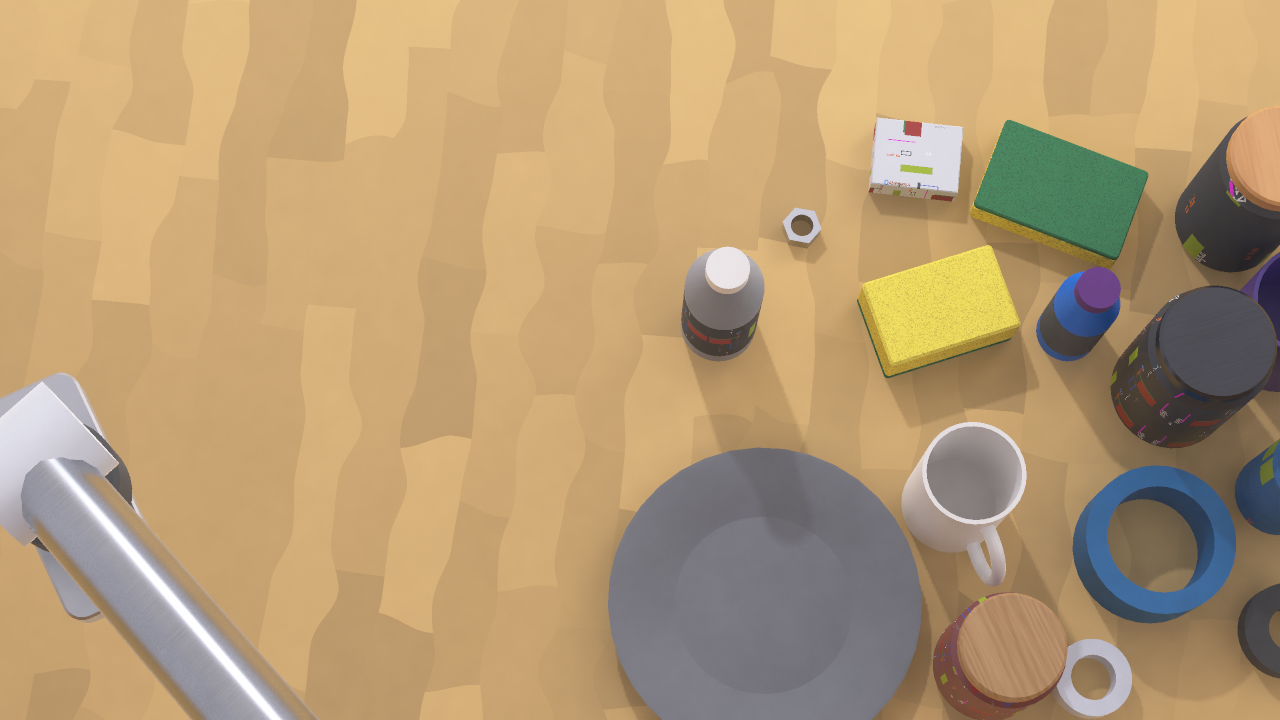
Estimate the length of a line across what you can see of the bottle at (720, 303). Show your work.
True size ~ 5.3 cm
Endpoints: (683, 298), (759, 309)
Size in the image = sqrt((759 - 683)**2 + (309 - 298)**2) = 77 px
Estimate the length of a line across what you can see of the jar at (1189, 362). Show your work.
True size ~ 8.4 cm
Endpoints: (1149, 322), (1237, 410)
Size in the image = sqrt((1237 - 1149)**2 + (410 - 322)**2) = 124 px
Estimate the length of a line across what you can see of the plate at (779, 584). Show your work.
True size ~ 22.1 cm
Endpoints: (609, 584), (919, 584)
Size in the image = 919 - 609 = 310 px
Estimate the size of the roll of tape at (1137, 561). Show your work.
True size ~ 11.3 cm
Endpoints: (1098, 602), (1211, 488)
Size in the image = sqrt((1211 - 1098)**2 + (602 - 488)**2) = 161 px
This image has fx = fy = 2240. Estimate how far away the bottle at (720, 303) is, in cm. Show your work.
Depth = focal length * true size / size in the image = 2240 * 5.3 / 77 = 154.2 cm
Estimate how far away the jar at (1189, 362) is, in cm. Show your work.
Depth = focal length * true size / size in the image = 2240 * 8.4 / 124 = 151.7 cm
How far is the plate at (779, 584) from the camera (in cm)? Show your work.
Depth = focal length * true size / size in the image = 2240 * 22.1 / 310 = 159.7 cm
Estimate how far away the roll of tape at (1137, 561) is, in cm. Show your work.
Depth = focal length * true size / size in the image = 2240 * 11.3 / 161 = 157.2 cm
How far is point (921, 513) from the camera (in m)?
1.567
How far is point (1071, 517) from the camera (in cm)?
163.3
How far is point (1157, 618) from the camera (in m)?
1.590
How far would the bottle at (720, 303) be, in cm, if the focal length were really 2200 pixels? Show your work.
Depth = focal length * true size / size in the image = 2200 * 5.3 / 77 = 151.4 cm
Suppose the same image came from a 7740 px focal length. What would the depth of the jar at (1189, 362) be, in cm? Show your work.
Depth = focal length * true size / size in the image = 7740 * 8.4 / 124 = 524.3 cm
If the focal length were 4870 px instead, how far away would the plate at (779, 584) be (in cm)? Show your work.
Depth = focal length * true size / size in the image = 4870 * 22.1 / 310 = 347.2 cm
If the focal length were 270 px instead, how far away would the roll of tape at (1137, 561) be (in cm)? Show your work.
Depth = focal length * true size / size in the image = 270 * 11.3 / 161 = 19.0 cm
